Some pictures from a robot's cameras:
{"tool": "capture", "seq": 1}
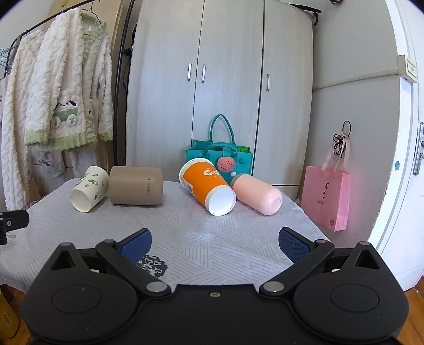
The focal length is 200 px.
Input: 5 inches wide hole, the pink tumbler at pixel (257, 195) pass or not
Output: Yes
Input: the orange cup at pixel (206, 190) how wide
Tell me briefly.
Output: Probably around 2.7 inches.
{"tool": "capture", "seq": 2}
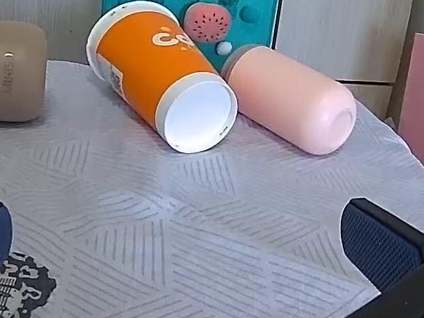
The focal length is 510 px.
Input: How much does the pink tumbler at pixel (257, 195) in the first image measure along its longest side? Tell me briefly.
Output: It comes to about 4.8 inches.
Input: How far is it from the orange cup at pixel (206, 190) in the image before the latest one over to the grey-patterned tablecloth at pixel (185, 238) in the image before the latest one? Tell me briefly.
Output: Best guess: 4.3 inches.
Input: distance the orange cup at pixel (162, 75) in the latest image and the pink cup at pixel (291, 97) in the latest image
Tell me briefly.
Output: That's roughly 4.0 inches.
